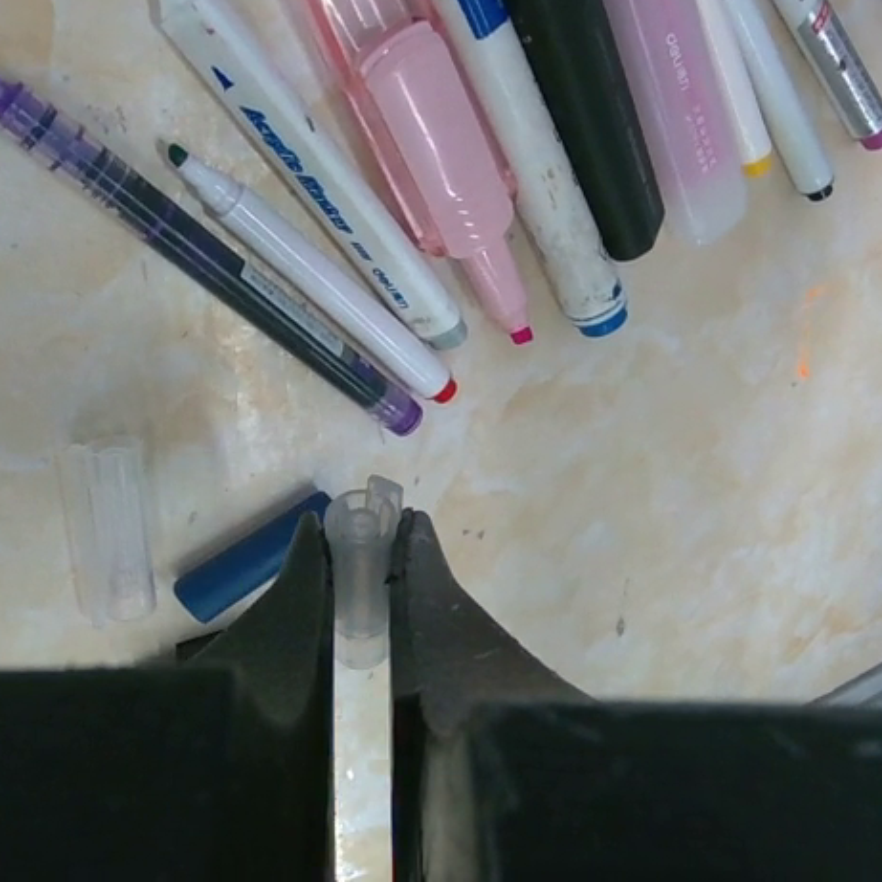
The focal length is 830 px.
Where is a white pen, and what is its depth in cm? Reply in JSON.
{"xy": [242, 211], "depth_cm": 16.4}
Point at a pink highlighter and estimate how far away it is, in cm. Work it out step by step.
Location: (383, 44)
Endpoints: (381, 164), (483, 117)
Size in pixels = √((483 - 381)² + (164 - 117)²) = 112 px
True size ≈ 2.4 cm
Depth = focal length · true size / size in pixels = 830 · 2.4 / 112 = 17.8 cm
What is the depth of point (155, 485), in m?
0.184
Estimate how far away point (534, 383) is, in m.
0.223
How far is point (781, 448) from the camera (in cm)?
28.2
